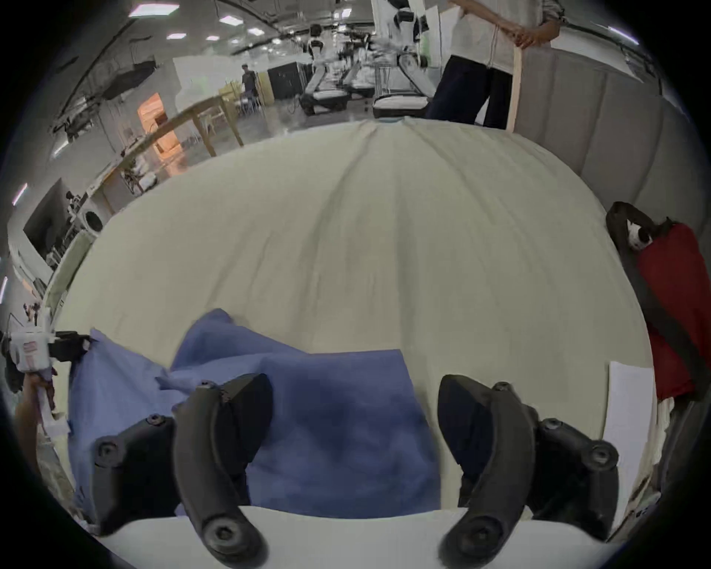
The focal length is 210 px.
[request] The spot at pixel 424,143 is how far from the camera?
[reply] 34.3 cm
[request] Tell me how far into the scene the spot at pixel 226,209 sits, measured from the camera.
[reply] 27.5 cm
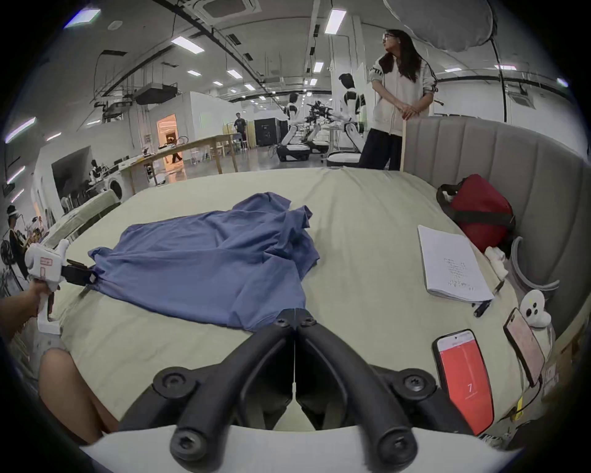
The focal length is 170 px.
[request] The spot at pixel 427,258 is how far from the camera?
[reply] 27.7 cm
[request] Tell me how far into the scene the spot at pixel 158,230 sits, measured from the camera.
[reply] 42.9 cm
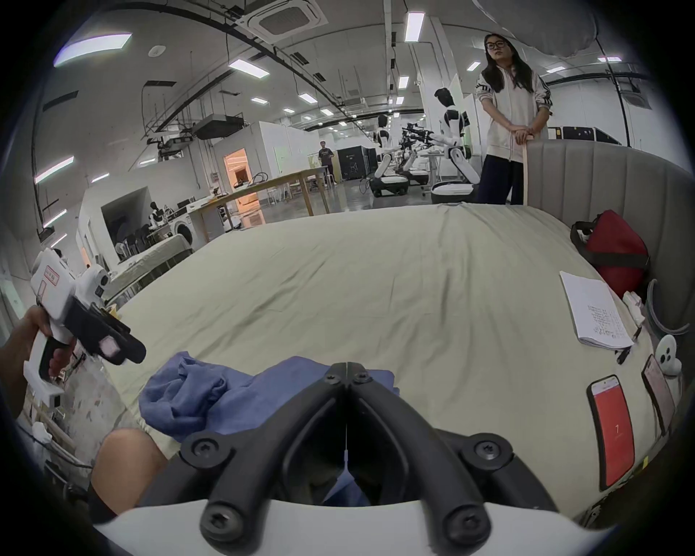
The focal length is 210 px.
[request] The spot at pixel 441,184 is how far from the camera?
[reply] 220.2 cm
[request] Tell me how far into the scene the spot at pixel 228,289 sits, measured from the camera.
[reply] 52.4 cm
